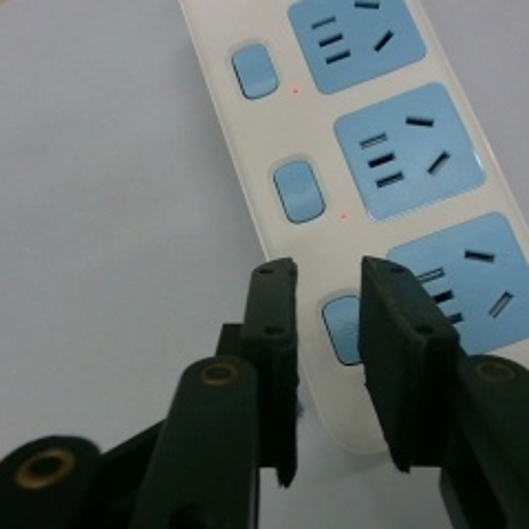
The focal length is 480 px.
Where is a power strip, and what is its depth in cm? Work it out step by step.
Location: (371, 175)
Opposite edges: (259, 233), (491, 154)
Size in the image = sqrt((491 - 259)**2 + (233 - 154)**2) = 245 px
Physical size ~ 6.9 cm
Distance = focal length * physical size / size in the image = 480 * 6.9 / 245 = 13.5 cm
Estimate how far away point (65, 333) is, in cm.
17.1
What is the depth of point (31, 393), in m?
0.168
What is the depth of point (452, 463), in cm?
7.3
